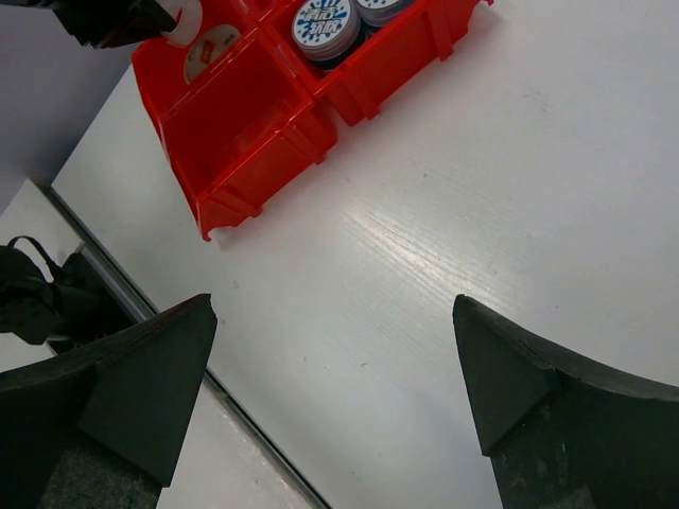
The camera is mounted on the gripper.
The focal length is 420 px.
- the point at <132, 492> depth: 3.7 in
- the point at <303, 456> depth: 14.4 in
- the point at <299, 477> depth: 14.3 in
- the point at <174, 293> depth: 18.5 in
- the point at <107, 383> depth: 3.3 in
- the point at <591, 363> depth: 3.4 in
